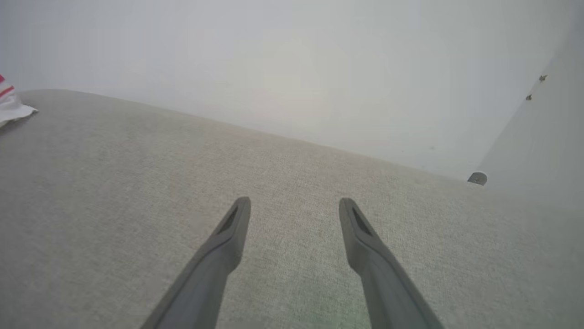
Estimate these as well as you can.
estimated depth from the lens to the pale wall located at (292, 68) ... 456 millimeters
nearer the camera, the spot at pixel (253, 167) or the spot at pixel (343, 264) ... the spot at pixel (343, 264)
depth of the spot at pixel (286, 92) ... 486 millimeters
